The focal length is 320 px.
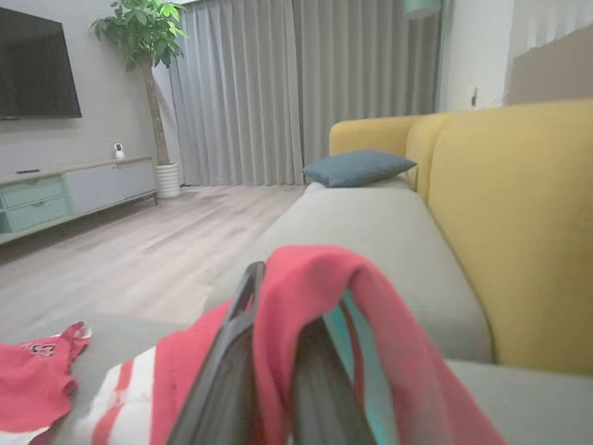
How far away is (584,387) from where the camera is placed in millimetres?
362

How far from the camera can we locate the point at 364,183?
1689 mm

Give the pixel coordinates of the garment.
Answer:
(321, 279)

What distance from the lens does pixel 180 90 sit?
393.8 centimetres

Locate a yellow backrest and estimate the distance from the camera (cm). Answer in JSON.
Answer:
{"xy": [565, 233], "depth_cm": 43.5}

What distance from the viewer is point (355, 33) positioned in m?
3.40

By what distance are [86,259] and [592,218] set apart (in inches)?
85.88

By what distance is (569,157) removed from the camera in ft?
1.46

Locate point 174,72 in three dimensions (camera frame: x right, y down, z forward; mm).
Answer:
(-1511, -1844, 3903)

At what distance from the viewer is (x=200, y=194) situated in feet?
11.89

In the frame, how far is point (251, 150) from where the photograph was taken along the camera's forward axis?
392.9 cm

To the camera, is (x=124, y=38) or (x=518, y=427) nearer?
(x=518, y=427)

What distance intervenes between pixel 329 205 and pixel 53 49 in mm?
2631

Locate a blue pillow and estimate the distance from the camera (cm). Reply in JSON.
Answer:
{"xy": [360, 167], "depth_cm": 168.5}

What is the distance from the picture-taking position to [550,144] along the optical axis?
49.8 cm

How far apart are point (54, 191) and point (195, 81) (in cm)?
237.7

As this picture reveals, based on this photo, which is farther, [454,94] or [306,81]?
[306,81]

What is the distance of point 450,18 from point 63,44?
124.69 inches

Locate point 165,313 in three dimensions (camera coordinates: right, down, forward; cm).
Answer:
(-52.3, 36.3, 119.9)
